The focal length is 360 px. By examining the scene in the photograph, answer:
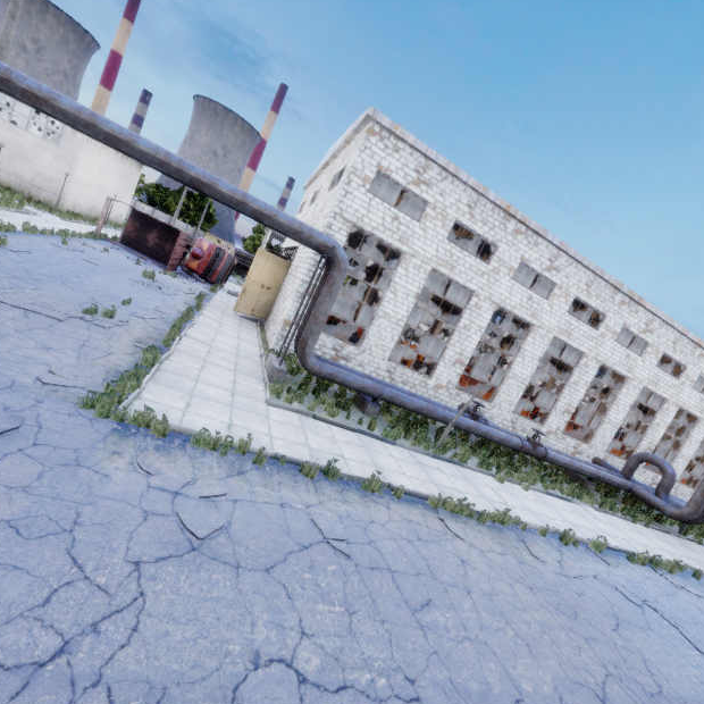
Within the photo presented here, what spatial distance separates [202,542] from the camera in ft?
15.9

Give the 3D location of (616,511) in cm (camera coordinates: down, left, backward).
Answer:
(745, -1234, -1675)

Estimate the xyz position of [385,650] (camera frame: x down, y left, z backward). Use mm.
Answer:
(3732, -423, -4501)

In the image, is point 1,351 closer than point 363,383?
Yes

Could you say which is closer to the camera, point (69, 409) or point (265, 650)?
point (265, 650)

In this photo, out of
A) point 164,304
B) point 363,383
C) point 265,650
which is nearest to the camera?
point 265,650

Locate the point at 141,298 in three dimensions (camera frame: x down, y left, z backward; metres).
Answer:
(-2.35, 9.17, -15.97)

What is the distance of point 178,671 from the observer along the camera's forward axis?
10.9 ft

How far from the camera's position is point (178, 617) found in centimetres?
380

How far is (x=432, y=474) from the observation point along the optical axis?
11163mm

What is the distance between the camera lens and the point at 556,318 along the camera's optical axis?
20.8 meters

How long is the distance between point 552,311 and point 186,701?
22.4m

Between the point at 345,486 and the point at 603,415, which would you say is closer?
the point at 345,486

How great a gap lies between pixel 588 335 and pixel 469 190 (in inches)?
464

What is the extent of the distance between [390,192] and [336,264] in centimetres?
1437

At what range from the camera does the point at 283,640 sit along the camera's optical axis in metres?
4.04

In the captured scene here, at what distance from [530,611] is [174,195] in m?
75.1

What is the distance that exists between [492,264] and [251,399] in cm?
1445

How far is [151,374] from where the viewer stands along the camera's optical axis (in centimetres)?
877

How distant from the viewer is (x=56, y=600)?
346cm

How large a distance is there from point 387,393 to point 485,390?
42.8 feet

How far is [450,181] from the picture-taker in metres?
17.1

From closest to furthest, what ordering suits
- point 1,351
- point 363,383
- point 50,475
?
point 50,475
point 1,351
point 363,383
